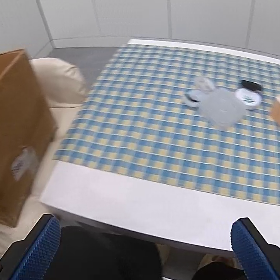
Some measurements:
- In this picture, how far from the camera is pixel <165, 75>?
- roughly 0.565 m
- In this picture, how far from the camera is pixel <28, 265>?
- roughly 0.073 m
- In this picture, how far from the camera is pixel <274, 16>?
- roughly 1.044 m
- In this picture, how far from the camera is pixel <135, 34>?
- roughly 1.433 m
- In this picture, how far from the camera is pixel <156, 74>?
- roughly 0.571 m
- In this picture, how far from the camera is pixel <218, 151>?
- roughly 0.418 m
